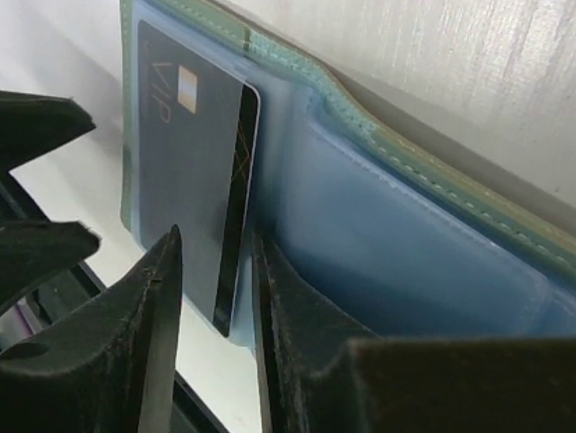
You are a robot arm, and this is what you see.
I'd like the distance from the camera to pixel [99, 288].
0.331 m

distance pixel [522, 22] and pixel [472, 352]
0.066 m

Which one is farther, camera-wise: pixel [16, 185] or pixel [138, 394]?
Pixel [16, 185]

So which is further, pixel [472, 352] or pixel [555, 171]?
Pixel [555, 171]

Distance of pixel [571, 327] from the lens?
0.091 m

